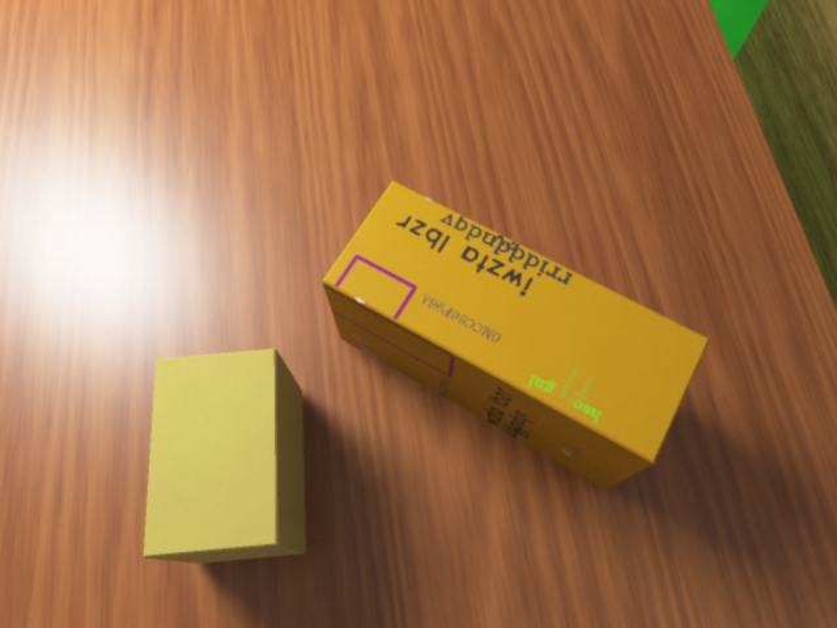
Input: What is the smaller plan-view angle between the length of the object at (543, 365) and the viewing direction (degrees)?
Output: 59
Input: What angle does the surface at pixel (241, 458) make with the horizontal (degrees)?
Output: 0
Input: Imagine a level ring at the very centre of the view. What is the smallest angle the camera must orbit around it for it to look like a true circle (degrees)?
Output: 22
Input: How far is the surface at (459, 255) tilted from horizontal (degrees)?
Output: 0
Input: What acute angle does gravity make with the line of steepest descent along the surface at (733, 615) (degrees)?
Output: 90
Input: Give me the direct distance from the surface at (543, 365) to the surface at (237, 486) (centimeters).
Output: 12
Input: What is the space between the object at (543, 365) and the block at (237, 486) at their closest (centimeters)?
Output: 3
